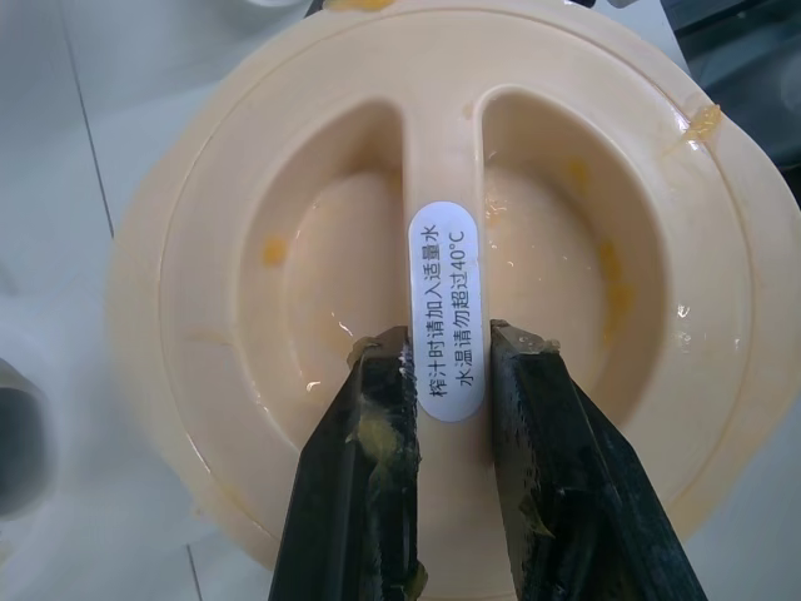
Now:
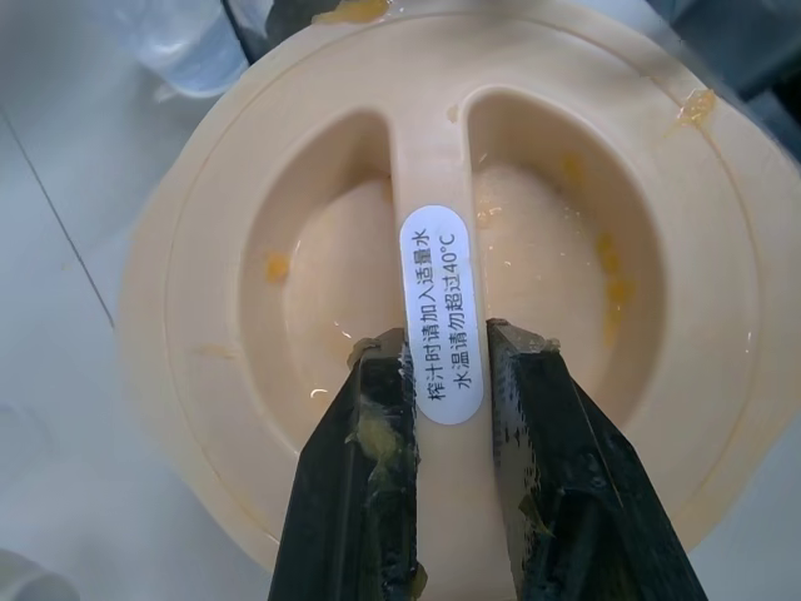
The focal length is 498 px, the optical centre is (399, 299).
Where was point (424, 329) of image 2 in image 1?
moved
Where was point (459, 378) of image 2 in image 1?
moved
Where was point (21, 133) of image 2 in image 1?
out of view
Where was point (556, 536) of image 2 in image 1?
on the gripper
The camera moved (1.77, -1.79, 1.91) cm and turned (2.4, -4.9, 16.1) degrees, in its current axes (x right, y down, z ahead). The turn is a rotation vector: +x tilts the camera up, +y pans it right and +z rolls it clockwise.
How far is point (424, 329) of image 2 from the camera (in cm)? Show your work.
In image 1: it moved, so can't triangulate
Estimated depth: about 9.5 cm
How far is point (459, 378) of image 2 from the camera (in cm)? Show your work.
In image 1: it moved, so can't triangulate
Estimated depth: about 9.3 cm
